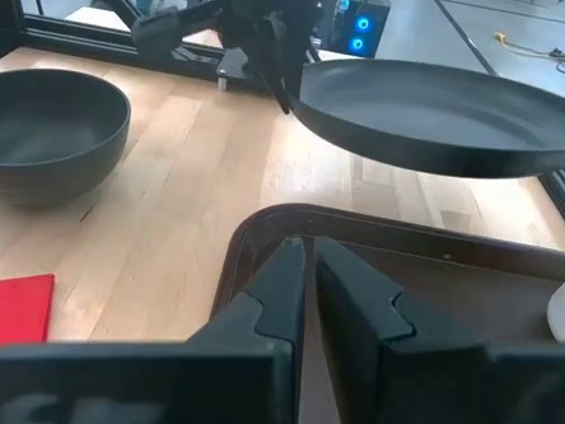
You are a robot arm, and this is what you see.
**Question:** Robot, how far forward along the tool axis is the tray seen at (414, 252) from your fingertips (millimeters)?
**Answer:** Around 242mm forward.

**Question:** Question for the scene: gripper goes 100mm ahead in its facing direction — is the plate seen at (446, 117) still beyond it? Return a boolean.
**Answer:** true

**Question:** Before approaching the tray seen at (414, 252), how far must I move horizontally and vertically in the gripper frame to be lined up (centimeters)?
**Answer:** The gripper should go 11.8cm to the right and 12.7cm down.

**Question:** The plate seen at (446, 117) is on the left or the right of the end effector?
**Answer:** Should be right.

